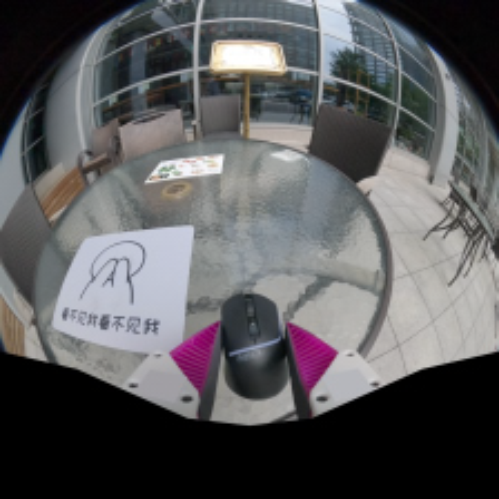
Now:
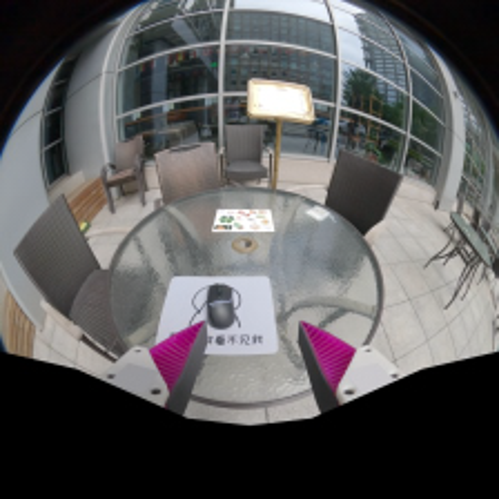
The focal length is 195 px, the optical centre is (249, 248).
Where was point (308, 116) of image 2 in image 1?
[279, 68]
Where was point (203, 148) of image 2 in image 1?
[169, 116]
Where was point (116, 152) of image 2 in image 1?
[93, 138]
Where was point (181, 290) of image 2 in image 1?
[87, 253]
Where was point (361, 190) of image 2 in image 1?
[348, 145]
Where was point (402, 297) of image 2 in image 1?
[402, 270]
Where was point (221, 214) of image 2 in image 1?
[162, 165]
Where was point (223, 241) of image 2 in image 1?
[152, 191]
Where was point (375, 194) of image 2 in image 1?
[364, 149]
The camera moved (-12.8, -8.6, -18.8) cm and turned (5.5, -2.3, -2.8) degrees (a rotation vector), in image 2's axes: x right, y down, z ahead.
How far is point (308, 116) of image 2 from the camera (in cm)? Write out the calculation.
In image 1: (279, 68)
Lens distortion: too large to triangulate
Depth by eye ≈ 97.7 cm
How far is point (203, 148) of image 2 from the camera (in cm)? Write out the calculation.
In image 1: (169, 116)
Lens distortion: too large to triangulate
Depth by eye ≈ 138.8 cm
